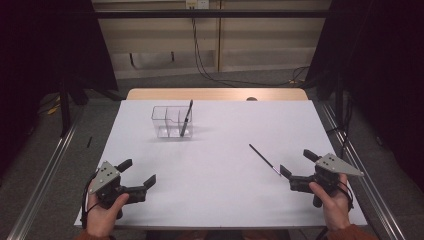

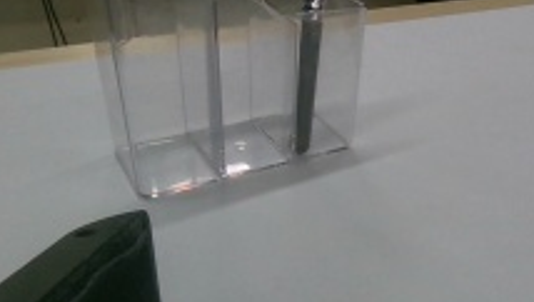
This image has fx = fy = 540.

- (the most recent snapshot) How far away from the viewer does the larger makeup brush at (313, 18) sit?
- Around 10.7 inches
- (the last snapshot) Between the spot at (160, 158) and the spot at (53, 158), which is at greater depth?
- The spot at (53, 158)
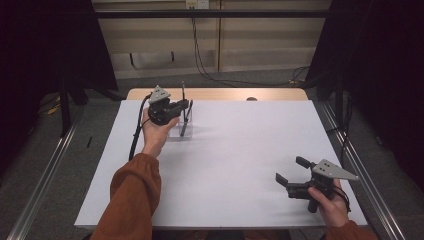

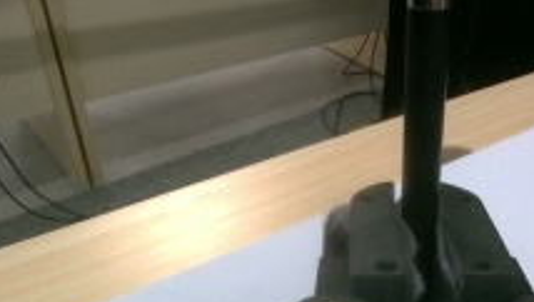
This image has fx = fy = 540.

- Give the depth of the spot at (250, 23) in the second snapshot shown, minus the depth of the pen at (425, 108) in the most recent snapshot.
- 6.9 inches
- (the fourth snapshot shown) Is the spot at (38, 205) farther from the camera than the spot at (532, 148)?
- Yes
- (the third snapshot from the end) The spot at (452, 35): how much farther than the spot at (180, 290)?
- Around 11.0 inches
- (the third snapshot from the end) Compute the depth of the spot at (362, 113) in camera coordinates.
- Around 14.5 inches
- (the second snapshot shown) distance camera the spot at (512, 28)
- Around 21.0 inches
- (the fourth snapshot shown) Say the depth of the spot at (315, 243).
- Around 12.6 inches
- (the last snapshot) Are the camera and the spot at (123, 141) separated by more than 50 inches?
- Yes
